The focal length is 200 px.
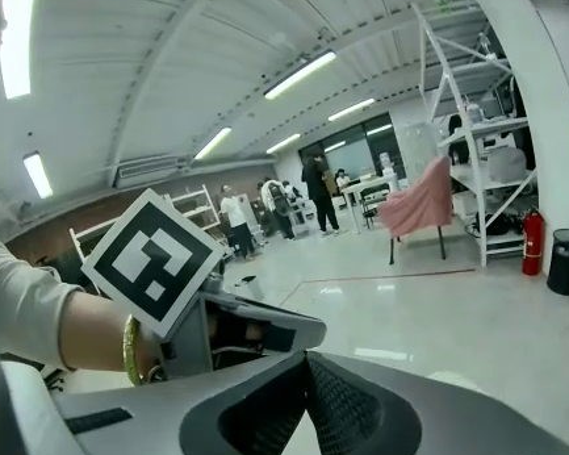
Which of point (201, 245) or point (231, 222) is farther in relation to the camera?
point (231, 222)

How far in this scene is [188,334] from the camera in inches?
3.86

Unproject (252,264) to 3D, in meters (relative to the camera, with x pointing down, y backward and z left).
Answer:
(0.680, -3.625, 0.589)

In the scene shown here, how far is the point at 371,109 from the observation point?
470.4 centimetres

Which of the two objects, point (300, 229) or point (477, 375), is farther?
point (300, 229)

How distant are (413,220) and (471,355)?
1.171 m

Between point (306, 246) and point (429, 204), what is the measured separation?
2.262 meters

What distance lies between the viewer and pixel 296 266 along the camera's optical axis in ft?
8.676

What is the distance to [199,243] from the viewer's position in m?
0.112

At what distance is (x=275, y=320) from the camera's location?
5.20 inches

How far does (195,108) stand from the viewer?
2.997m

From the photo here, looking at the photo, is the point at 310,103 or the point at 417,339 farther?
the point at 310,103

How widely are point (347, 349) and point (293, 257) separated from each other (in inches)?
85.52

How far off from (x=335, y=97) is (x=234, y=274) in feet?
14.702

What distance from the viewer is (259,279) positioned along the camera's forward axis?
2705 mm

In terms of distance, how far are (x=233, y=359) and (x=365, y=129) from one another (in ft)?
19.316

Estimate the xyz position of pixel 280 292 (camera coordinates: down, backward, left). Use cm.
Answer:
(69.0, -204.6, 5.1)

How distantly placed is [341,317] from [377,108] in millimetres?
5487

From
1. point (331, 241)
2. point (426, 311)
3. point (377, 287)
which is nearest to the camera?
point (426, 311)

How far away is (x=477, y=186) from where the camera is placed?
3.164 ft

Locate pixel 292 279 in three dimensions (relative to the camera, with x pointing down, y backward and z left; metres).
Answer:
(0.606, -2.275, -0.087)

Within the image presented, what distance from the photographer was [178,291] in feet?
0.328

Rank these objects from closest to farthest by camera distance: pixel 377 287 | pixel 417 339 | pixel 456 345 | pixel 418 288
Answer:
pixel 456 345
pixel 417 339
pixel 418 288
pixel 377 287
